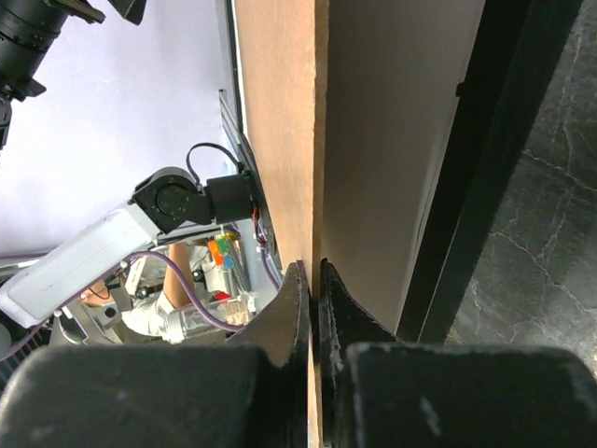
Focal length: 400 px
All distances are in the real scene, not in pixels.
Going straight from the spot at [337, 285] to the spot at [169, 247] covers 86.0 cm.
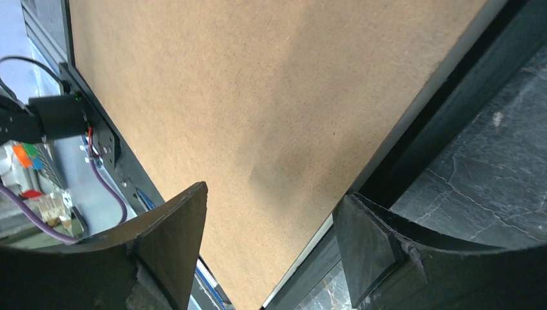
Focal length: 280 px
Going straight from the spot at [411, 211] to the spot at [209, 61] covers 15.3 cm.
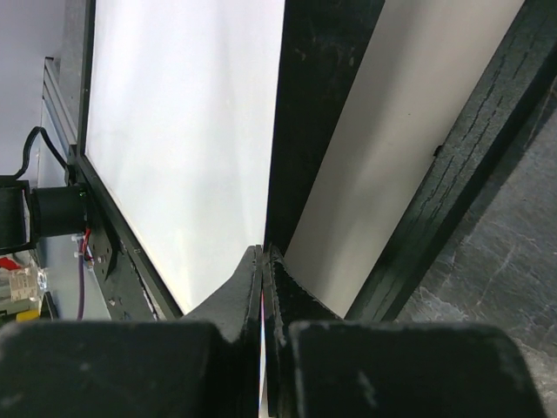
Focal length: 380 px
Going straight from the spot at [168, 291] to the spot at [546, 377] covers 27.4 cm.
